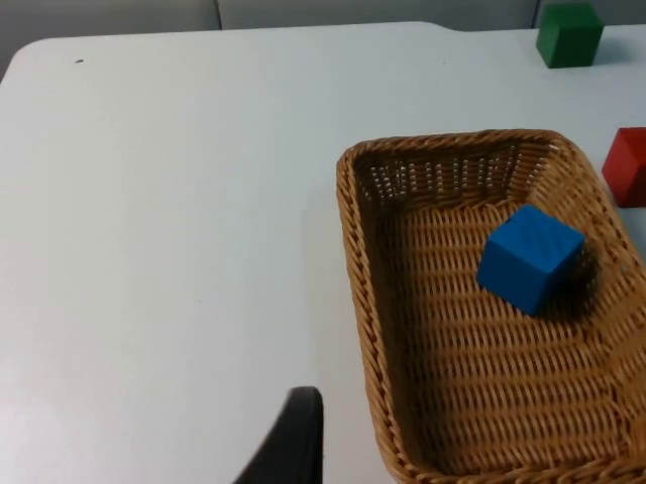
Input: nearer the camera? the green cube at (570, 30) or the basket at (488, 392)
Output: the basket
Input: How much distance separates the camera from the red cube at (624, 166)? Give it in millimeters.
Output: 531 mm
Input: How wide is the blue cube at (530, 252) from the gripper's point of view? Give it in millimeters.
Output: 59 mm
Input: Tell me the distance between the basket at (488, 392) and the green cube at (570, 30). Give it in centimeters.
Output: 42.7 cm
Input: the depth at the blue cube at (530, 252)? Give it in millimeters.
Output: 432 mm
